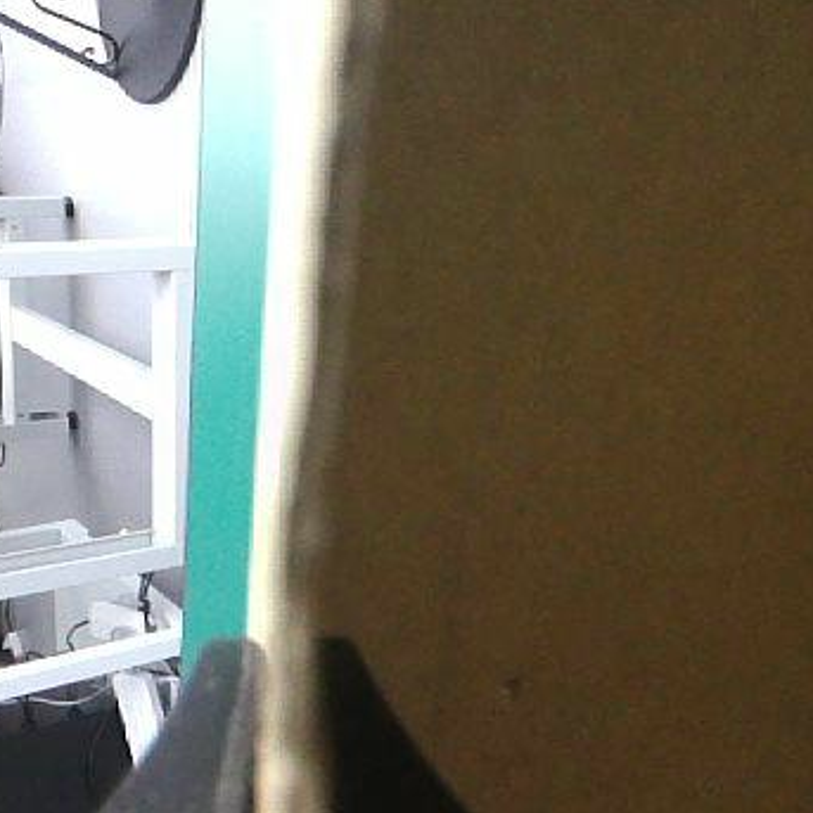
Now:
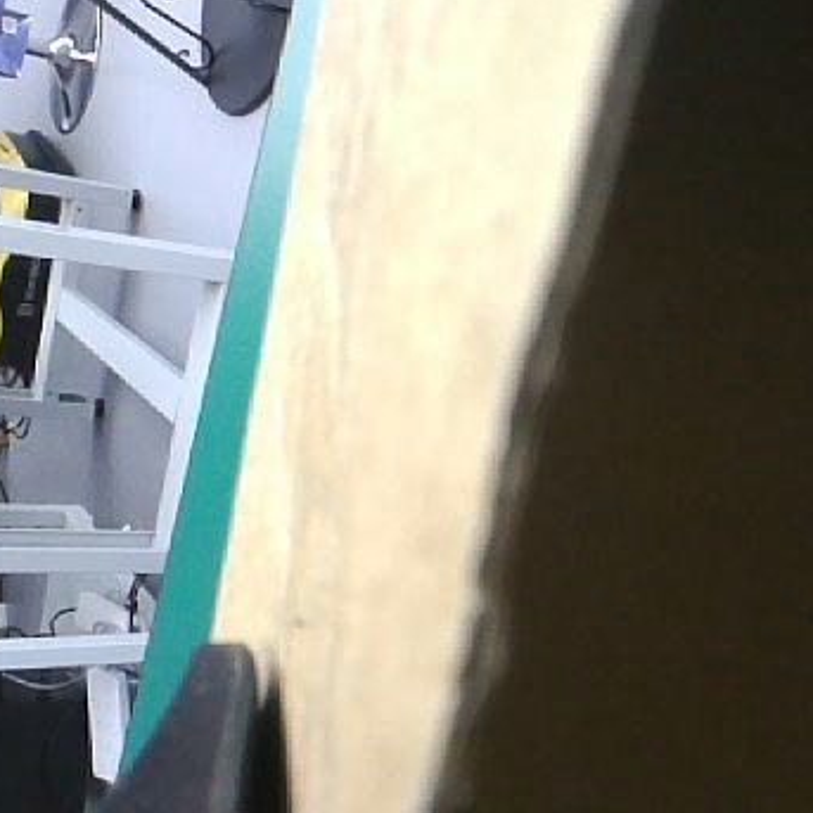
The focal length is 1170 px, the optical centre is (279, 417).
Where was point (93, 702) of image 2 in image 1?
[125, 708]
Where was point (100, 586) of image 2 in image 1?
[109, 593]
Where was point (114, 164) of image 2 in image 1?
[40, 176]
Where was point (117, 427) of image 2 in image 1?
[94, 435]
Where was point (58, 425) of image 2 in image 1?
[34, 445]
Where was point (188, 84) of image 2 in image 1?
[98, 81]
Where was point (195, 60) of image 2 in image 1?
[101, 56]
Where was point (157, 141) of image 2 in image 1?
[78, 143]
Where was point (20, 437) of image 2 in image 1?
out of view
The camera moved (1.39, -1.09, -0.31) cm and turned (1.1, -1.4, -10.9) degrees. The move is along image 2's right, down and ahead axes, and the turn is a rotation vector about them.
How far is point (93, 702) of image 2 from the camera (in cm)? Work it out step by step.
In image 1: (125, 708)
Lens distortion: small
With the camera's turn undone = (125, 708) rotated by (-1.1, 1.4, 10.9) degrees = (99, 699)
Disparity in x = 99 - 93 = 6 px, too small to triangulate
Depth by eye ≈ 316.0 cm
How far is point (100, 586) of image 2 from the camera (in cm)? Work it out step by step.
In image 1: (109, 593)
Lens distortion: small
With the camera's turn undone = (109, 593) rotated by (-1.1, 1.4, 10.9) degrees = (105, 583)
Disparity in x = 105 - 100 = 5 px, too small to triangulate
Depth by eye ≈ 363.8 cm
